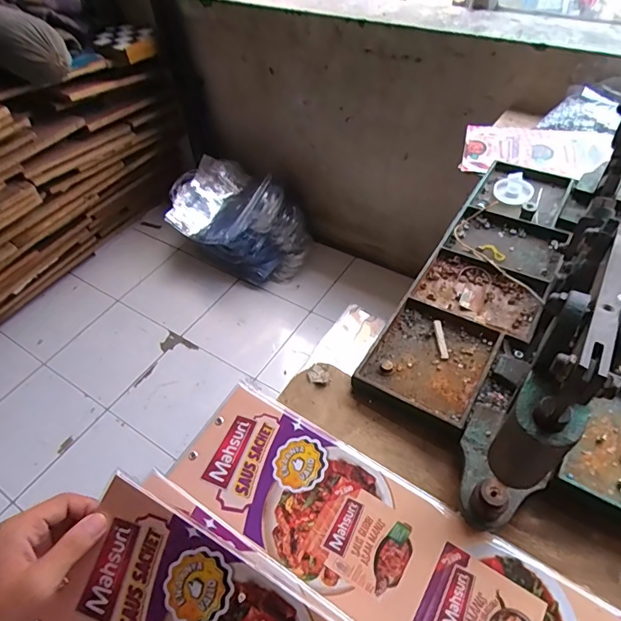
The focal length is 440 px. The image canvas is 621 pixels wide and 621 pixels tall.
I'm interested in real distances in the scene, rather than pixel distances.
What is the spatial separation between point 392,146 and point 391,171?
90 millimetres

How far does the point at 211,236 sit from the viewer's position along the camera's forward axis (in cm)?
167.5

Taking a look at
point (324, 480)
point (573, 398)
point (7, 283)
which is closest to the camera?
point (573, 398)

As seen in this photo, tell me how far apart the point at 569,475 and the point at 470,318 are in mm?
208

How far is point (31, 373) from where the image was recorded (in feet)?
5.145

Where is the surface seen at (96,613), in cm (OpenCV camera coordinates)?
(-17.3, 24.6, 35.7)

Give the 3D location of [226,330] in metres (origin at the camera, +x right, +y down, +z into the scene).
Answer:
(-0.310, 0.075, 1.634)

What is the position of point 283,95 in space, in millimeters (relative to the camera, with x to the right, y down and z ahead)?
(-92, -741, 1518)

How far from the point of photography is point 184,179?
1.758 metres

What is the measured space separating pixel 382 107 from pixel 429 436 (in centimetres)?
110.8

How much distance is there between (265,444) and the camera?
479mm

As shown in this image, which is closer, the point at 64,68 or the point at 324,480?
the point at 324,480

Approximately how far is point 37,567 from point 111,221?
1.908 meters

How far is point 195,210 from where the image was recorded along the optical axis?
1.740m

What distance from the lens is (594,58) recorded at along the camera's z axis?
0.938m

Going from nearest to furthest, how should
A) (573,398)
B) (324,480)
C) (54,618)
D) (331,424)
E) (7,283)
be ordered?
(573,398) < (54,618) < (324,480) < (331,424) < (7,283)

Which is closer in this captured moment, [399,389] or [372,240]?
[399,389]

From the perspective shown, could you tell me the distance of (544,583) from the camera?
0.386m

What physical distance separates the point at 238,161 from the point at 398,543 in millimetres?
1705

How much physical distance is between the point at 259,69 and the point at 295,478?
4.708ft

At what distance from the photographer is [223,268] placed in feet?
5.886

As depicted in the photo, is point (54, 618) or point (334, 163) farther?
point (334, 163)

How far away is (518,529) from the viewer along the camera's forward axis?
426 millimetres
